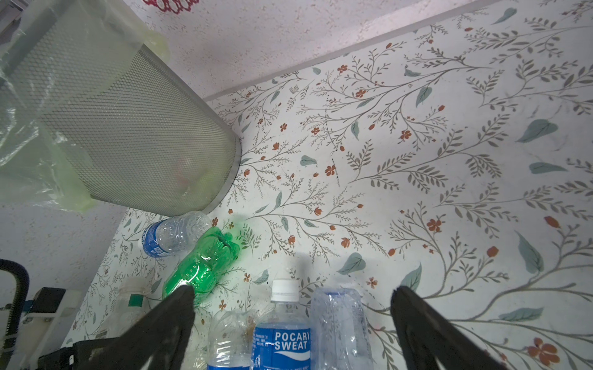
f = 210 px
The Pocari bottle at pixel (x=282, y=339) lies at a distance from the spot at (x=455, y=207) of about 22cm.
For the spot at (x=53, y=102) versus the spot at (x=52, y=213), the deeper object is the spot at (x=52, y=213).
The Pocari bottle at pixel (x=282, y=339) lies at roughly 20cm from the camera.
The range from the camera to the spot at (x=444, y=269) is 20cm.
